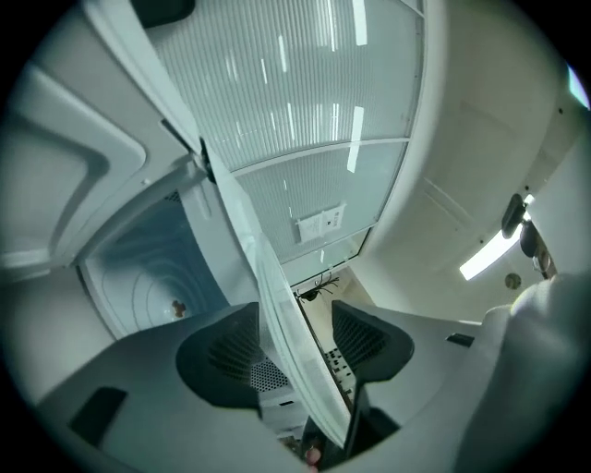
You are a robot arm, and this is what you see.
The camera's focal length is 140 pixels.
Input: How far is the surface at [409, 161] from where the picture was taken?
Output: 42 inches
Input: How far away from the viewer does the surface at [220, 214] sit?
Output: 4 inches
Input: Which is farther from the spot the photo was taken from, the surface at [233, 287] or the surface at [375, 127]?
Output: the surface at [375, 127]
